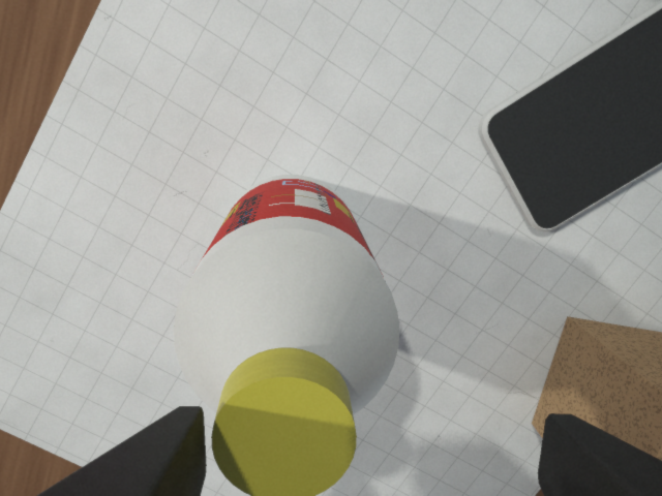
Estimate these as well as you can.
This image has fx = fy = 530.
| in-plane offset from the tool axis to the bottle | 0.019 m to the left, 0.016 m up. |
| left/right shift for the box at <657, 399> | 0.123 m to the right. |
| end-effector offset to the point at <474, 47> | 0.058 m to the right, 0.090 m up, 0.170 m forward. |
| the phone up/down offset (gripper frame) | 0.063 m up. |
| the phone offset left or right of the jaws | 0.129 m to the right. |
